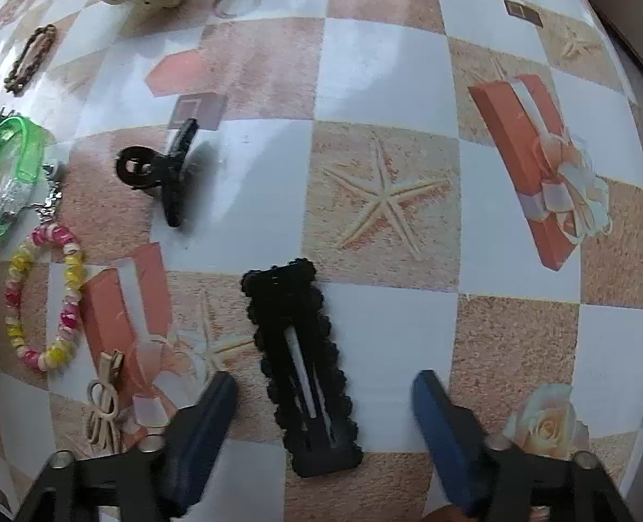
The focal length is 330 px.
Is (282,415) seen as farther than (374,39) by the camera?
No

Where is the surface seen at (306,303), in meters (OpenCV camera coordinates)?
(-0.005, 0.015, 0.117)

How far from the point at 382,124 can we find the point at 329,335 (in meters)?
0.09

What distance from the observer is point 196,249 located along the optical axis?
0.13 metres

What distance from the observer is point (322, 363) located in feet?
0.38

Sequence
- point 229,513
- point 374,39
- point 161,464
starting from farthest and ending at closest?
point 374,39
point 229,513
point 161,464

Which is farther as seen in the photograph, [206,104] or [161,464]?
[206,104]

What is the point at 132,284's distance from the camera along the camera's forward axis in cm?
12.5

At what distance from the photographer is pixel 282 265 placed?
12.5 centimetres

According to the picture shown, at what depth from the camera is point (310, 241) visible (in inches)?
4.94

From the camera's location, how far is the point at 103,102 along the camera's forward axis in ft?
0.45

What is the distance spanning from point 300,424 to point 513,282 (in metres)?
0.10

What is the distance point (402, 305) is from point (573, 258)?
0.285 feet

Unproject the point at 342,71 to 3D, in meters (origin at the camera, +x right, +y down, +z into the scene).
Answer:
(0.009, -0.087, 0.134)

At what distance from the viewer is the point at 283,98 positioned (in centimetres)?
13.3

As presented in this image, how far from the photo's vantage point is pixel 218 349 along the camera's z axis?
0.12 meters

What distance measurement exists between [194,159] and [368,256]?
8.4 cm
